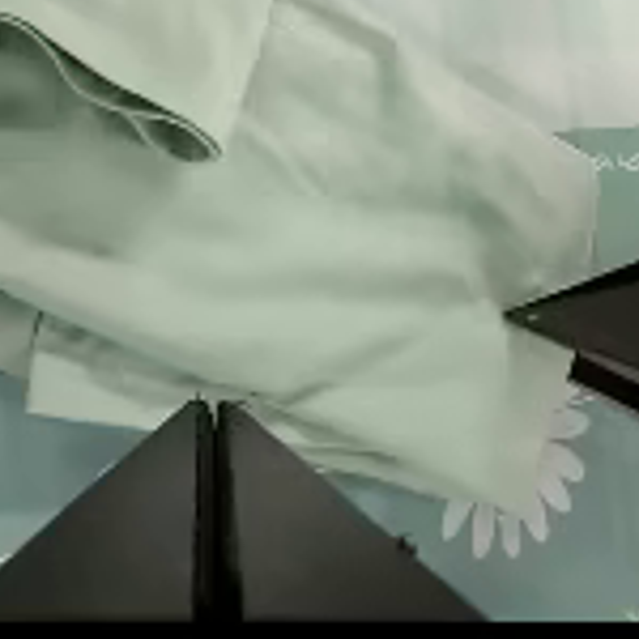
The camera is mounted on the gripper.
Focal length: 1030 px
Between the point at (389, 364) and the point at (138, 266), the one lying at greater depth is the point at (389, 364).
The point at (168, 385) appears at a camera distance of 37.7 cm.
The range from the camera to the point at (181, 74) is 38.6 cm.
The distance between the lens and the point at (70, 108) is 35.9 cm.
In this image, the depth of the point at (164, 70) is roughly 38.2 cm.
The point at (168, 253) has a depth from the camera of 37.9 cm.
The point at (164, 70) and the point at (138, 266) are 7.6 cm apart.
